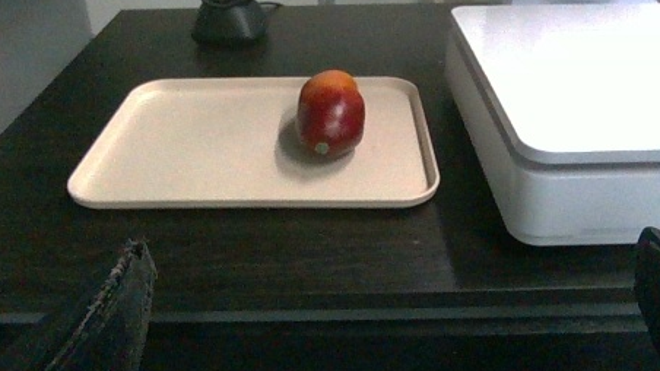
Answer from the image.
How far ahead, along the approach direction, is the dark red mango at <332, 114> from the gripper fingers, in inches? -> 14.2 in forward.
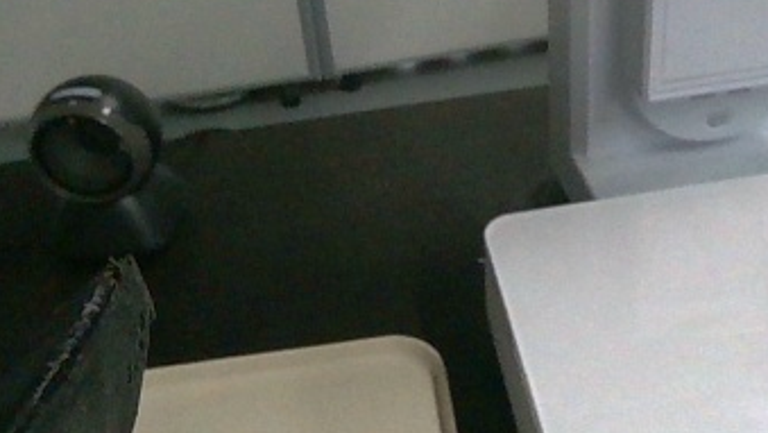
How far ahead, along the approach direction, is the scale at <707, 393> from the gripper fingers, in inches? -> 8.6 in forward.
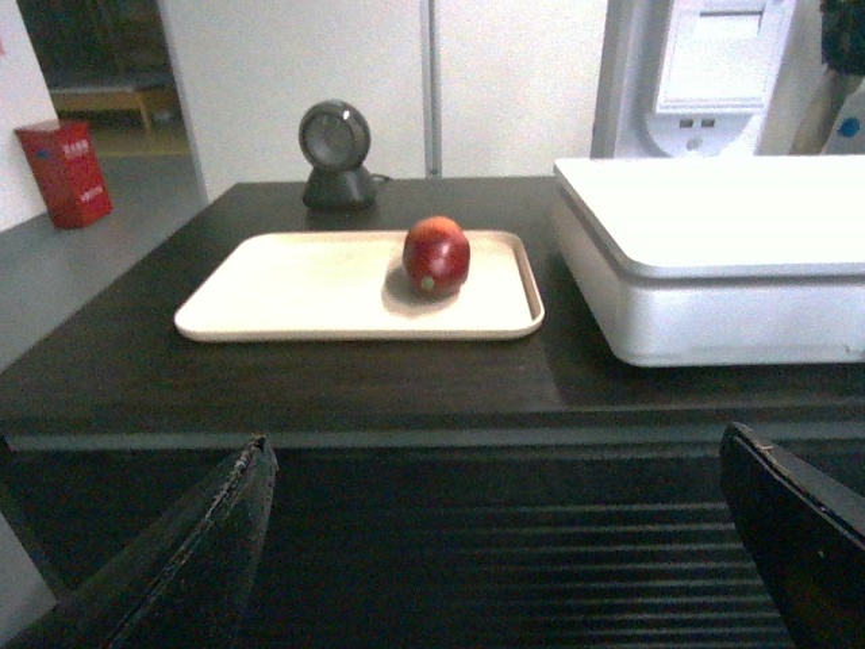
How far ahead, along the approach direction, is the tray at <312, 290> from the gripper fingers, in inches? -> 15.4 in forward.
